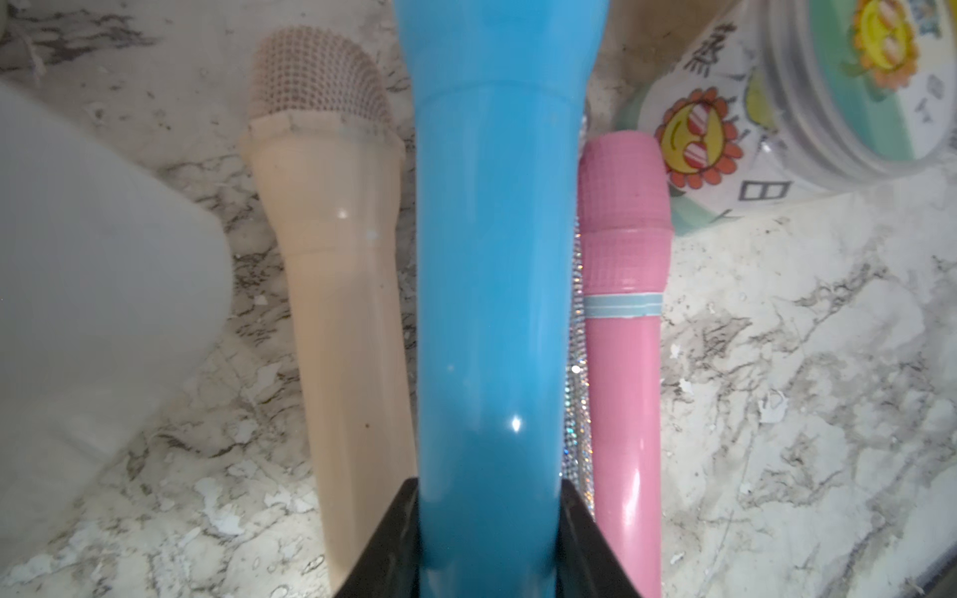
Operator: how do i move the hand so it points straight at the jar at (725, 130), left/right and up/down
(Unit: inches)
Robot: right by 3.4 and up by 3.4
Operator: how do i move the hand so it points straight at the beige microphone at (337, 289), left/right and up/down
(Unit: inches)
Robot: left by 1.8 and up by 1.8
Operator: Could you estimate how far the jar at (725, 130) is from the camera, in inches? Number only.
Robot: 4.7
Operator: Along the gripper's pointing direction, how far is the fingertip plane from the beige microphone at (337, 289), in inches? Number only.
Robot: 1.2
